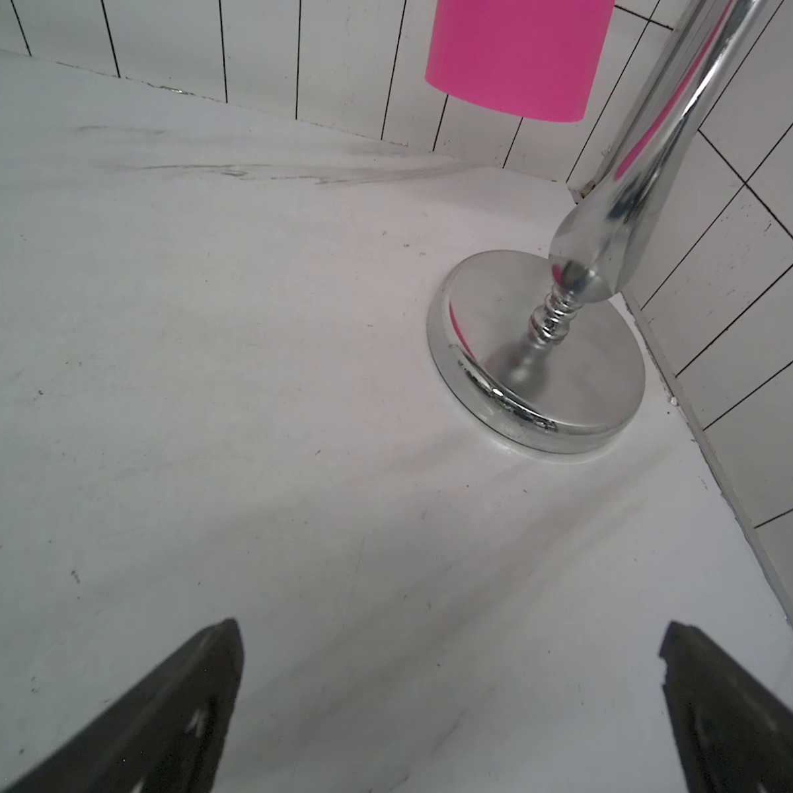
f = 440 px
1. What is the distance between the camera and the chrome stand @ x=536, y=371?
Approx. 260 millimetres
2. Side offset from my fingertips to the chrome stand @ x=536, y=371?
48 millimetres to the right
